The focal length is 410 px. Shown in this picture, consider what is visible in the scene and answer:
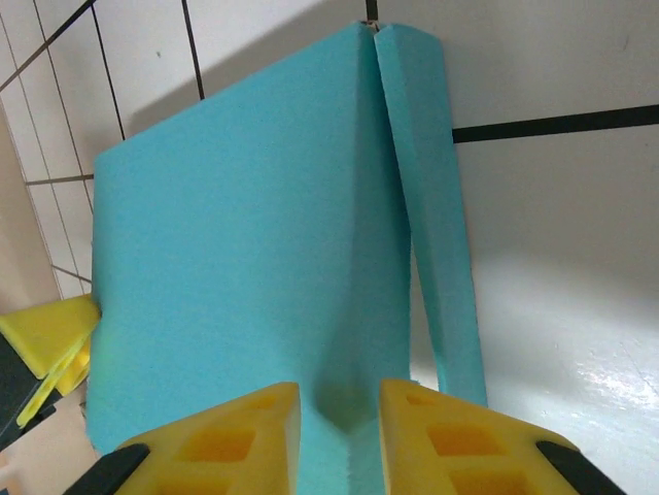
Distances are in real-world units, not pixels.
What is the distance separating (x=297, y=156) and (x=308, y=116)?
1.1cm

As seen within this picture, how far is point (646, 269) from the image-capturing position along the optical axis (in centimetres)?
9.2

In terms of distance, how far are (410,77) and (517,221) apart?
47 millimetres

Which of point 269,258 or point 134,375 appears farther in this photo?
point 134,375

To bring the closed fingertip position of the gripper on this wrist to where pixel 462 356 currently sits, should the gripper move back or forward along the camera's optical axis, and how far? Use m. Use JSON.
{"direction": "forward", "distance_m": 0.022}

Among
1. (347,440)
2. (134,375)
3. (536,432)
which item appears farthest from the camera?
(134,375)

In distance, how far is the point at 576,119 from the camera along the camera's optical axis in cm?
9.3

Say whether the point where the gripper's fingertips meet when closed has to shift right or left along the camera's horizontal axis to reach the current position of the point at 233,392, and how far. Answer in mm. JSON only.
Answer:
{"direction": "left", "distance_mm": 31}

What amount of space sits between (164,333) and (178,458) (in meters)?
0.11

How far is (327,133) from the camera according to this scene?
0.10 meters

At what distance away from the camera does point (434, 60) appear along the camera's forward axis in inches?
4.18

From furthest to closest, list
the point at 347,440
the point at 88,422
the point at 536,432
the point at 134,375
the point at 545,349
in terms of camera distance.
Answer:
the point at 88,422, the point at 134,375, the point at 545,349, the point at 347,440, the point at 536,432

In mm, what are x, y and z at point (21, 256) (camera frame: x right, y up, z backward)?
(-424, -6, -554)

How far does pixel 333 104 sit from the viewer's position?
3.97 inches

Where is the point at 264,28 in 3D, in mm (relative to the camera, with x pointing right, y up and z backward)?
(-24, 83, -151)

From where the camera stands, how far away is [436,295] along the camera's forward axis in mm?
105

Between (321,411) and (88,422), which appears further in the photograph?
(88,422)

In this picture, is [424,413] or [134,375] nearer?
[424,413]

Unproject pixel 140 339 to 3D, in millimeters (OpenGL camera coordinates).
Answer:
(-82, -38, -176)

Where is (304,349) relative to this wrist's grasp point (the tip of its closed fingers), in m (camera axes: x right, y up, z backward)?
(-0.008, 0.010, -0.009)

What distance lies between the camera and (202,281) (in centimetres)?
14.0

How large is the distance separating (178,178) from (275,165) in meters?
0.06

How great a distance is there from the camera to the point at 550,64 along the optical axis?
9.3 cm

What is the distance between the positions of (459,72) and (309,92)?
40 mm

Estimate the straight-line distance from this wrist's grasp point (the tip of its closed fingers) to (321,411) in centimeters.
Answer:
0.6

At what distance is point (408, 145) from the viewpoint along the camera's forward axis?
9.8 cm

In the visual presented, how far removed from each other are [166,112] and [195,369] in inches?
5.57
